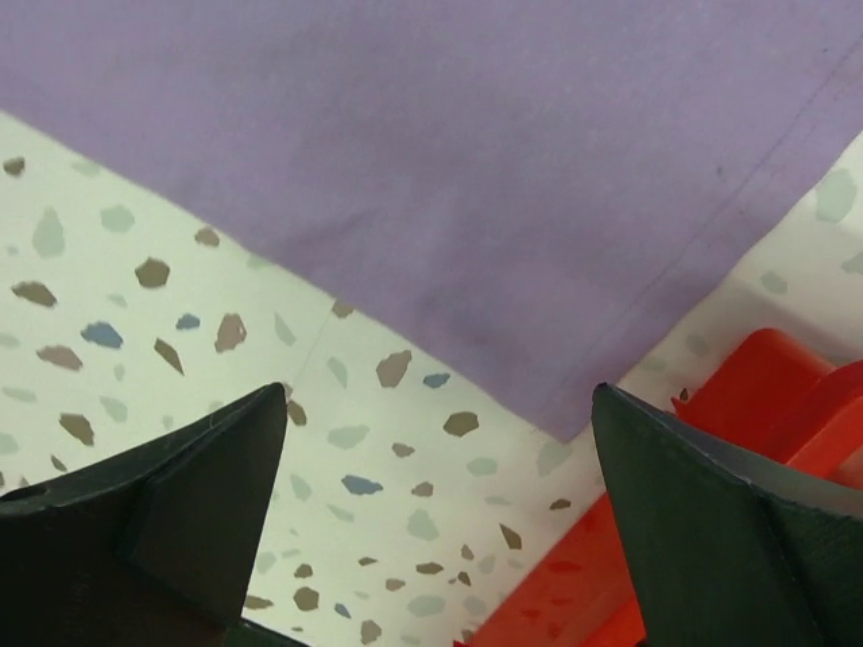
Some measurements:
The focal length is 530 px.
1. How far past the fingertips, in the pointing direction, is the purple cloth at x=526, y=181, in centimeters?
Roughly 8.3 cm
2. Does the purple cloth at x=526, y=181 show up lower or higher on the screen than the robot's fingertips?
Higher
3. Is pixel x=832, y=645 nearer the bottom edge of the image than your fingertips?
Yes
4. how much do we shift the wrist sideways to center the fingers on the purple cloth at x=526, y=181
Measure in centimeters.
Right by 3.2 cm
